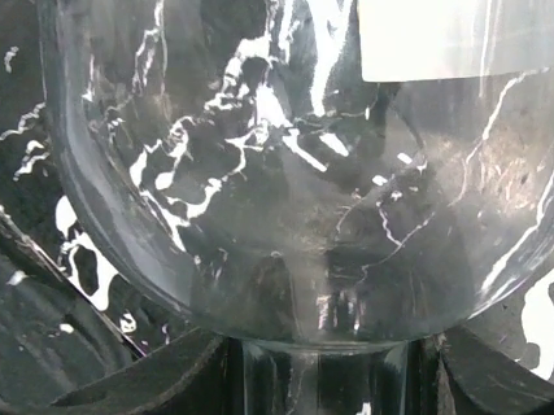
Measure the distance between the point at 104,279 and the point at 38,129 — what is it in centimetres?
6.0

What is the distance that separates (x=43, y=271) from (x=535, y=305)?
0.177m

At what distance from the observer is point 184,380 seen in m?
0.083

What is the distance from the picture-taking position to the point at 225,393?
0.093 metres

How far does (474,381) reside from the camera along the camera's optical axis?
0.248 ft

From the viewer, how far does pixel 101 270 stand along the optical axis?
0.214 m

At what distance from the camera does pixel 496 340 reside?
6.95 inches

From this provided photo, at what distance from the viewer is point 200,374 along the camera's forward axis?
8.6 centimetres

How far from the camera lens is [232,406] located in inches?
3.86

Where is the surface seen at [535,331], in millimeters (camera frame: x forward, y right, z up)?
(173, 85, -41)

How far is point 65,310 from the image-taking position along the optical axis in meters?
0.221

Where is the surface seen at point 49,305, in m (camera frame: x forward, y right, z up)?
(0.223, -0.083, -0.037)

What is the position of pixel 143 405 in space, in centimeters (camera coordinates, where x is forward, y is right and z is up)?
(7.0, -1.6, -2.4)

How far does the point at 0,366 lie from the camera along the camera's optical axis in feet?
0.746

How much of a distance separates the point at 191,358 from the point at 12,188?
0.519ft

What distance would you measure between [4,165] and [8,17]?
5.4 cm
